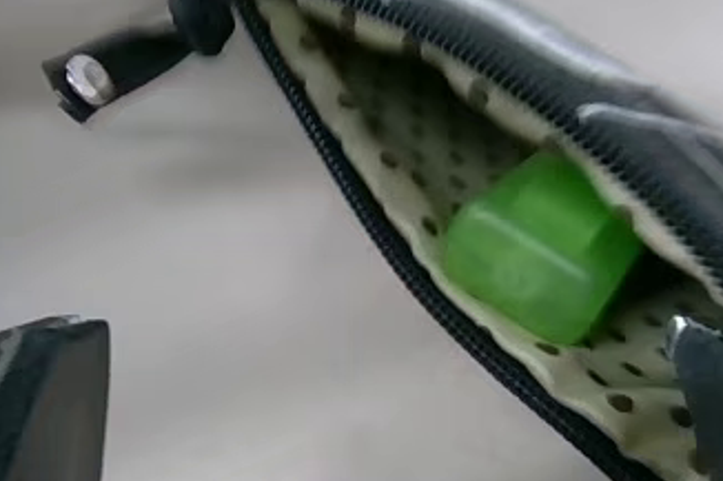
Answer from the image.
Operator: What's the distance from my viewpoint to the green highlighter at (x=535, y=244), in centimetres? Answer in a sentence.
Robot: Looking through the camera, the green highlighter at (x=535, y=244) is about 14.2 centimetres away.
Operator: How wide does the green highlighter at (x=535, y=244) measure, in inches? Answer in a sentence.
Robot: A gripper closing on the green highlighter at (x=535, y=244) needs an opening of about 1.1 inches.
